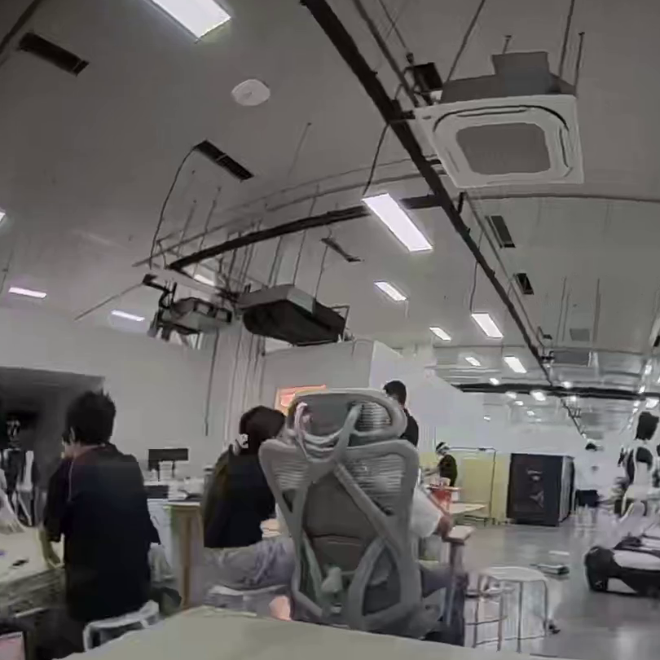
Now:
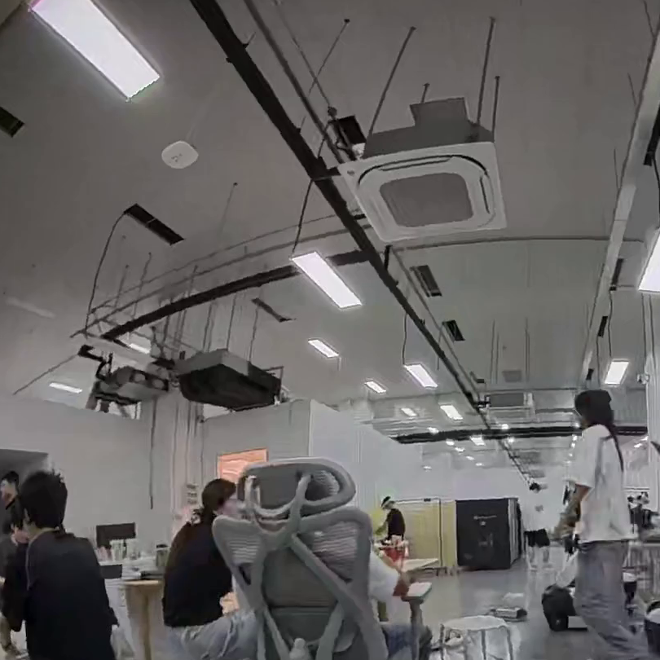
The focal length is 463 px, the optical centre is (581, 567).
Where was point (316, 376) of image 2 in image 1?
[381, 317]
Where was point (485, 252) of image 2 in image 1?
[561, 207]
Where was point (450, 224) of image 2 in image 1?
[526, 175]
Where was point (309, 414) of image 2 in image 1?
[371, 354]
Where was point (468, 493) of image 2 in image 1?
[523, 447]
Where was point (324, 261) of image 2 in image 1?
[396, 204]
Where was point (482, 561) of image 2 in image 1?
[531, 515]
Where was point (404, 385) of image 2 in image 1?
[470, 333]
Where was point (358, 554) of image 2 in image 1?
[402, 488]
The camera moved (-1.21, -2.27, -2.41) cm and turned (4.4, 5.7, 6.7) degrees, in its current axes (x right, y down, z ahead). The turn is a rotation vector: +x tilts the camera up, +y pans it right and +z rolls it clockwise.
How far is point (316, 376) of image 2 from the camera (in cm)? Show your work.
In image 1: (381, 317)
Lens distortion: too large to triangulate
Estimated depth ≈ 665.3 cm
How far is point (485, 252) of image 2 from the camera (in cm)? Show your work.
In image 1: (561, 207)
Lens distortion: too large to triangulate
Estimated depth ≈ 552.7 cm
